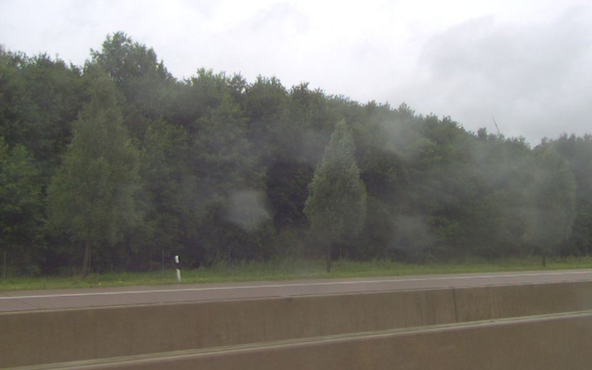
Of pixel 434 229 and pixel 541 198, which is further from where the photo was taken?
pixel 434 229

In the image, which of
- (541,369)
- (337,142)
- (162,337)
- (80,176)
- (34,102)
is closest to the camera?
(541,369)

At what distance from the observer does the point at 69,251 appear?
128 ft

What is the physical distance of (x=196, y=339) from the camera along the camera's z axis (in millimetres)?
5294

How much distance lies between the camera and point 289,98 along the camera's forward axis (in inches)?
2128

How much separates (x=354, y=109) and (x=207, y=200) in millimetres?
27312

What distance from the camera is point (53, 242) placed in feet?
126

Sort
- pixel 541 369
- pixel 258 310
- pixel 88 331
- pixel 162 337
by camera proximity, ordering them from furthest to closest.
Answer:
1. pixel 258 310
2. pixel 162 337
3. pixel 88 331
4. pixel 541 369

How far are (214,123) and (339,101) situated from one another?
77.3ft

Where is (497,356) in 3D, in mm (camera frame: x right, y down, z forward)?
(1375, 1136, 4218)

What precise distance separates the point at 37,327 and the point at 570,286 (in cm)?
722

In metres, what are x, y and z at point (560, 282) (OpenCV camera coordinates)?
(3.64, 1.32, 8.65)

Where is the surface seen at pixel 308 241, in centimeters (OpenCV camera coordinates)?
(113, 509, 5572)

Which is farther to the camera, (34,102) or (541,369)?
(34,102)

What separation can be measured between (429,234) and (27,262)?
36.3 m

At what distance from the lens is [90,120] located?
102 ft

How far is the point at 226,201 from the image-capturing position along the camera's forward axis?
1815 inches

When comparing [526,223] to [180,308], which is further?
[526,223]

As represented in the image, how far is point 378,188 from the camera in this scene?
57.9m

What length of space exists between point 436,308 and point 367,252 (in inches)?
1939

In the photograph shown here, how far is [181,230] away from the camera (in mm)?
50183

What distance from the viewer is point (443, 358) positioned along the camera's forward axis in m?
3.90

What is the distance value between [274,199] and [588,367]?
4750 cm
